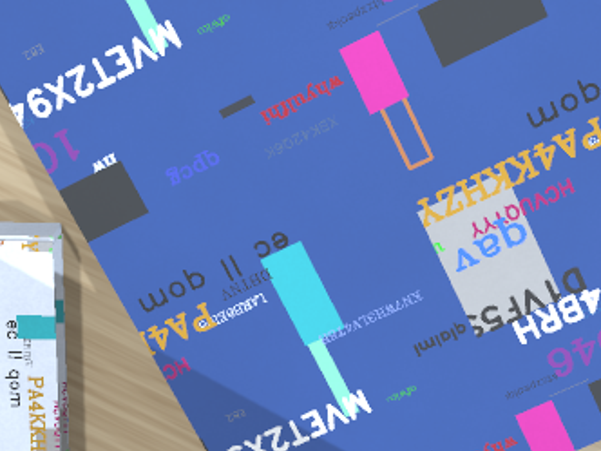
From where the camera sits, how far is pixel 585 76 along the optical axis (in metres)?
0.22

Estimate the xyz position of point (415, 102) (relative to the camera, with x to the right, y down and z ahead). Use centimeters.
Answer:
(2.4, -2.6, 21.9)

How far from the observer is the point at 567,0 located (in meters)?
0.21

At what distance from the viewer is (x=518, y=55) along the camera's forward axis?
0.712 ft

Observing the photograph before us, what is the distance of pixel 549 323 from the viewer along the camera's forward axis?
0.23m

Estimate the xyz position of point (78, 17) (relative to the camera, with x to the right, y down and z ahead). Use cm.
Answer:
(-4.6, -4.3, 21.2)

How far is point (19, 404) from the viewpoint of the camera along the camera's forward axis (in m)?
0.24

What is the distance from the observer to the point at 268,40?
0.703 ft

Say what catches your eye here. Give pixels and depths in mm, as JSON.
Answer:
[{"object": "book", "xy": [364, 105], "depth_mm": 219}]

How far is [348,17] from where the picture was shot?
0.21 m

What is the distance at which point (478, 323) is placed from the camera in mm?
233
